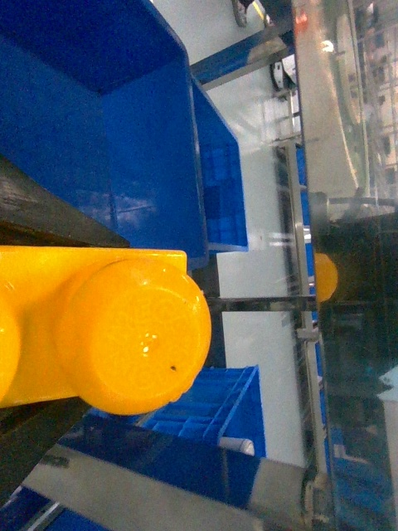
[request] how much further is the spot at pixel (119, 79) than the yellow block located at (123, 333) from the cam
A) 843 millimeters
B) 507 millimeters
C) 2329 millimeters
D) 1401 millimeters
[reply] B)
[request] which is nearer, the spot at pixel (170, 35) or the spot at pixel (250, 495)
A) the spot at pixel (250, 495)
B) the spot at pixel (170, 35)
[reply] A)
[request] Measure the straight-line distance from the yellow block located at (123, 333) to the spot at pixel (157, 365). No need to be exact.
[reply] 10 millimeters
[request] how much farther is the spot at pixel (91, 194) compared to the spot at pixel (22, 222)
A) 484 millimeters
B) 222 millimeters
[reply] A)
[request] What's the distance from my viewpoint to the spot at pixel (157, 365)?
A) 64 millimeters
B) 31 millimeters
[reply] A)
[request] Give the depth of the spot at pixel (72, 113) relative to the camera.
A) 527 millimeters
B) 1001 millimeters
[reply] A)
